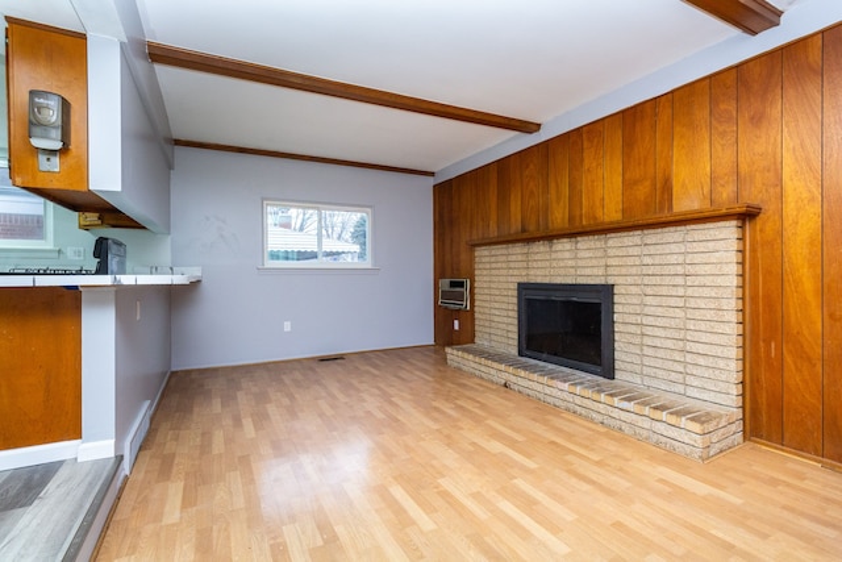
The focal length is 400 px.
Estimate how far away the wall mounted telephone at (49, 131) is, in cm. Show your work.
Edges: (49, 91), (48, 172)
True span across the line of sight ≈ 33.7 cm
Span in pixels = √((49 - 48)² + (172 - 91)²) = 81 px
Depth = focal length × true span / span in pixels = 400 × 33.7 / 81 = 166.4 cm
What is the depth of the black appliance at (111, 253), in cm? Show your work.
Edges: (109, 237), (109, 275)
True span across the line of sight ≈ 21.6 cm
Span in pixels = 275 - 237 = 38 px
Depth = focal length × true span / span in pixels = 400 × 21.6 / 38 = 227.4 cm
